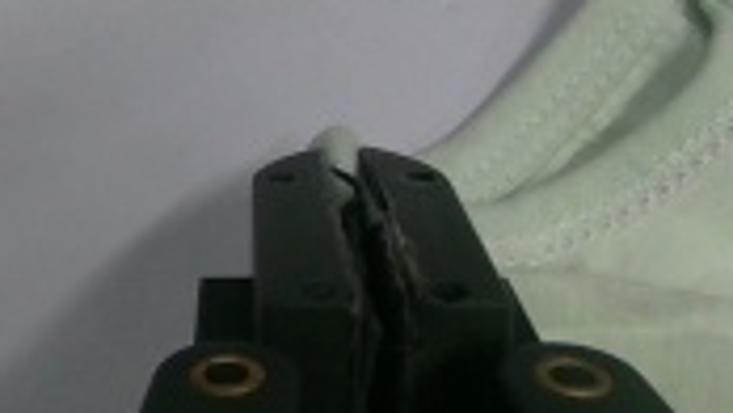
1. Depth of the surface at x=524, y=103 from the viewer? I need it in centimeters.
13.0 cm
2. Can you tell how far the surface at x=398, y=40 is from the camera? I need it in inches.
5.3 in
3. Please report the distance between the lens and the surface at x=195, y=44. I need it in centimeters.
12.6 cm
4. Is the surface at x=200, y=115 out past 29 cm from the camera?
no
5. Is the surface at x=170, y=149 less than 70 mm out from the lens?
no
